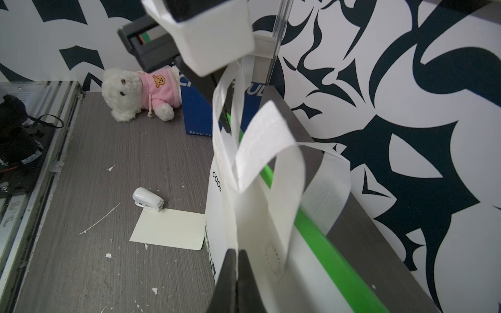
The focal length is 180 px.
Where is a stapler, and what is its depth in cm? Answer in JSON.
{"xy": [147, 199], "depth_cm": 35.5}
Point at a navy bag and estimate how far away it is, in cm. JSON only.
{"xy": [195, 113], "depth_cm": 45.8}
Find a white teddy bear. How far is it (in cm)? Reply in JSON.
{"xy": [136, 92], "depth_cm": 49.0}
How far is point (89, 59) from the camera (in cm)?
56.1
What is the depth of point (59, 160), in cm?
41.5
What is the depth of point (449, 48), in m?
0.310
